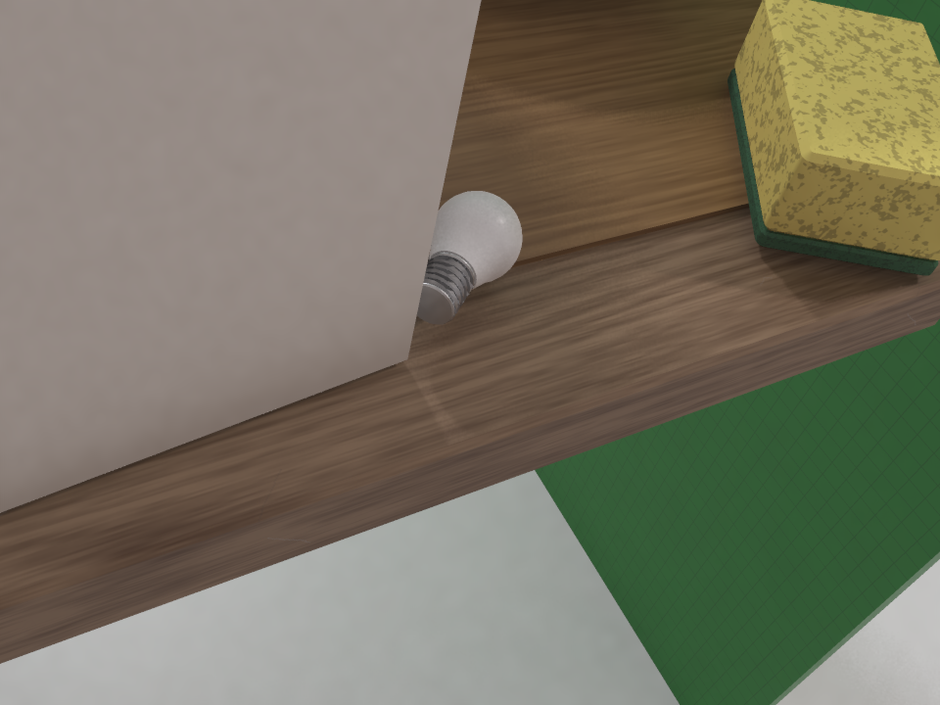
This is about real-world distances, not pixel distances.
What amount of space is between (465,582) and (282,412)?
882 mm

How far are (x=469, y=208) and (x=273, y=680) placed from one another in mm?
834

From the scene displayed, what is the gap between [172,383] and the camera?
0.212 metres

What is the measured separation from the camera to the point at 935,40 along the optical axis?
0.588 metres

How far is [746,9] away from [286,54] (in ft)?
0.965

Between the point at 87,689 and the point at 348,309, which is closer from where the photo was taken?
the point at 348,309

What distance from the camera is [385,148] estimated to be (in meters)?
0.194

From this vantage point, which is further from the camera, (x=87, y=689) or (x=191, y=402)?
(x=87, y=689)

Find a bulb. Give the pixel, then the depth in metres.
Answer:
(467, 252), 0.258 metres

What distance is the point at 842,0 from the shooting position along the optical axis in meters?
0.639

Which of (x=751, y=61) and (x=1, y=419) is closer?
(x=1, y=419)

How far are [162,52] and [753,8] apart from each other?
1.041ft

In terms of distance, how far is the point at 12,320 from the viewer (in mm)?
174

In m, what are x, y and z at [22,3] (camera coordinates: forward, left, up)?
(0.134, 0.060, 0.047)

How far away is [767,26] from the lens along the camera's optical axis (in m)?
0.333

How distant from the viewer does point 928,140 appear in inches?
11.78

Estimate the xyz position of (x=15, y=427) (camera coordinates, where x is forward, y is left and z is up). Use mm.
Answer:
(195, 89, -15)

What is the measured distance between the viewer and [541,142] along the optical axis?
0.326 m
